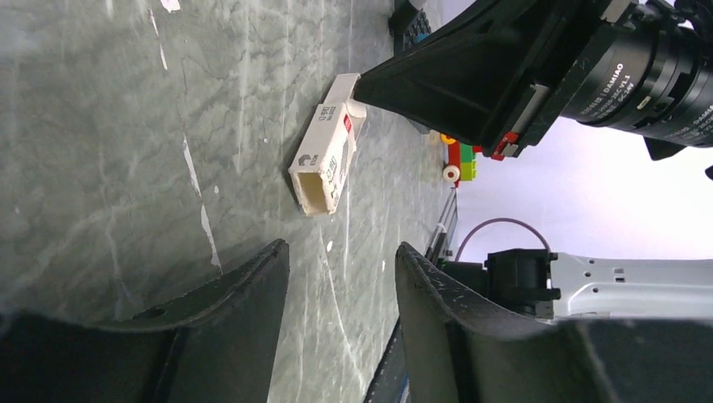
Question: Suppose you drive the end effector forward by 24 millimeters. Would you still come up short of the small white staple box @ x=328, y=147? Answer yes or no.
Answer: Yes.

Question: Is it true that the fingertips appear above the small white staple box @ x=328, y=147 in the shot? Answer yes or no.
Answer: No.

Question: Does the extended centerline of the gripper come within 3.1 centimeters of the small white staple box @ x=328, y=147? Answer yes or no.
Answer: Yes.

